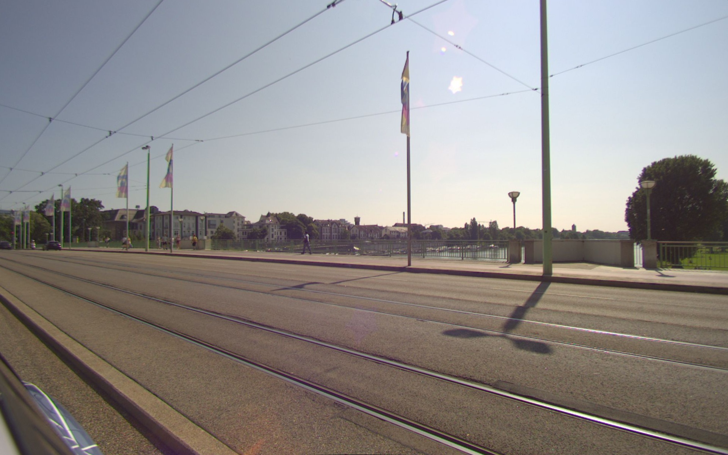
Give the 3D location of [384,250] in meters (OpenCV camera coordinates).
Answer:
(1.69, 1.51, 24.34)

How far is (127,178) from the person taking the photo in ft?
143

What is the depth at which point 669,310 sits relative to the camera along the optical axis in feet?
24.3

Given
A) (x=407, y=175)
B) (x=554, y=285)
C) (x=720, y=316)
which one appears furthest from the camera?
(x=407, y=175)

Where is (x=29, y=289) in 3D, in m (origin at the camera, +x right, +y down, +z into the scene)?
(-8.89, 1.65, 10.22)

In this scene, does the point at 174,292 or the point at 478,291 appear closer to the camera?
the point at 174,292

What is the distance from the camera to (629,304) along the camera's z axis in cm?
803

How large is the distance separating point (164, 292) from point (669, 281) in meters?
14.1

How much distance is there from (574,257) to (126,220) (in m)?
44.5

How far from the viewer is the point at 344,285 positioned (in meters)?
10.3

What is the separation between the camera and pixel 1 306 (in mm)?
8054

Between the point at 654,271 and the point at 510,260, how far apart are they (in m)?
5.98

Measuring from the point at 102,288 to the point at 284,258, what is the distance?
15.2 m

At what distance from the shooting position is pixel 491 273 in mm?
14368

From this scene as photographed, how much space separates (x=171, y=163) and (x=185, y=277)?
26.1 meters

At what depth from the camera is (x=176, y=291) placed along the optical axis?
9.50 m

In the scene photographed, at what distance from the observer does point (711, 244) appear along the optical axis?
14.2 metres

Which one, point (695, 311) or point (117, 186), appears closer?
point (695, 311)

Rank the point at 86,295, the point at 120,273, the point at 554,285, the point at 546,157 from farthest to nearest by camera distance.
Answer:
the point at 120,273 → the point at 546,157 → the point at 554,285 → the point at 86,295

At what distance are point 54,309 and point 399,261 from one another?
51.6ft

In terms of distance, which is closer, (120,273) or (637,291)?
(637,291)

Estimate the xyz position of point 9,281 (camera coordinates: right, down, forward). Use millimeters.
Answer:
(-11159, 1724, 12095)

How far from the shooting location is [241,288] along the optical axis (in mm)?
10121
